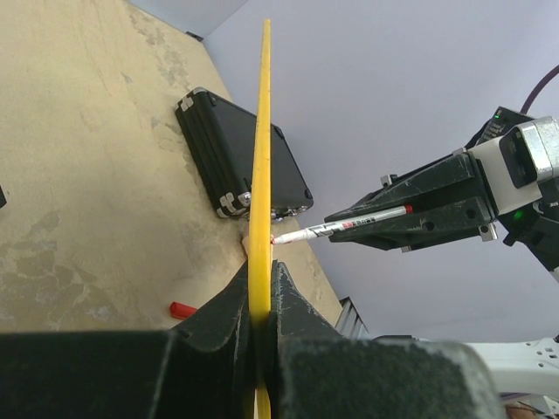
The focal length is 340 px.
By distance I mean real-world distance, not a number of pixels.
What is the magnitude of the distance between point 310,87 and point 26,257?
0.659 m

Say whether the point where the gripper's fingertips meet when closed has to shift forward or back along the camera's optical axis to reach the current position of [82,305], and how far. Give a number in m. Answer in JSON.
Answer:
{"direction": "forward", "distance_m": 0.132}

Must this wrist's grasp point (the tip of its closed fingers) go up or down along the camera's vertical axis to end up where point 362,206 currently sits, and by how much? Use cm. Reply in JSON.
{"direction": "up", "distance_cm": 2.9}

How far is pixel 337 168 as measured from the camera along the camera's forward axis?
776 millimetres

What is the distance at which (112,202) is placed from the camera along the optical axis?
356 mm

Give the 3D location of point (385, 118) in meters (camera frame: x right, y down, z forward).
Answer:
(0.216, -0.202, 0.730)

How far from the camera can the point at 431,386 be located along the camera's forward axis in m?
0.031

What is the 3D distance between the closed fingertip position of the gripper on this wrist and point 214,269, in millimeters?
317

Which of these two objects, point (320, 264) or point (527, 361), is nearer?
point (527, 361)

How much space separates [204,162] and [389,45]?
18.86 inches

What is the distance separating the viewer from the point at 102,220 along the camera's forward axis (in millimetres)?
336

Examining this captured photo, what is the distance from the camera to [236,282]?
4.51 inches

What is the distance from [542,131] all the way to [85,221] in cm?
38.5

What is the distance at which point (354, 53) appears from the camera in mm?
735

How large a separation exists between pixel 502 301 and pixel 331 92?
0.575 metres

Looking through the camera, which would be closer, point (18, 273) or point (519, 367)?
point (519, 367)

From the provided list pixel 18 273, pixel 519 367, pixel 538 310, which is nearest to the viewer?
pixel 519 367

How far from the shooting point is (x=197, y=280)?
16.26 inches

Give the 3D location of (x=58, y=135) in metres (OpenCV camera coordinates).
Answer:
(-0.227, -0.077, 0.337)

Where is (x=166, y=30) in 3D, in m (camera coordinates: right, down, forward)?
(-0.236, -0.363, 0.671)

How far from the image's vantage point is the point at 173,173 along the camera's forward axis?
0.471 m

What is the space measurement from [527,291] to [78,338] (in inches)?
33.12

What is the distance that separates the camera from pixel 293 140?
0.802 meters

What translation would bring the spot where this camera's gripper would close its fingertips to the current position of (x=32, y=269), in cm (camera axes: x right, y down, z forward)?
(-18.7, 2.0, 11.2)

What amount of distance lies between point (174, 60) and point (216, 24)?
10.16 inches

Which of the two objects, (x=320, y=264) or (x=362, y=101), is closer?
(x=362, y=101)

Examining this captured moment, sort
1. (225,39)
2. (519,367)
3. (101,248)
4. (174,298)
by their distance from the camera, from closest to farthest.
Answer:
(519,367) → (101,248) → (174,298) → (225,39)
